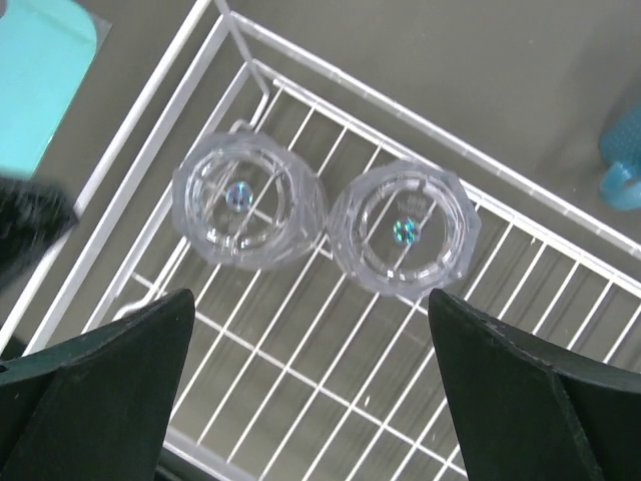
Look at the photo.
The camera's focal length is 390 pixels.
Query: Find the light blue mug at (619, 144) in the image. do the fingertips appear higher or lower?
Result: lower
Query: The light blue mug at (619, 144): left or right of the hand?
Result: right
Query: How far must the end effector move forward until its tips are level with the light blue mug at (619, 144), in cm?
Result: 15.5
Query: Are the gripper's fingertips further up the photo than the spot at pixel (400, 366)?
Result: yes
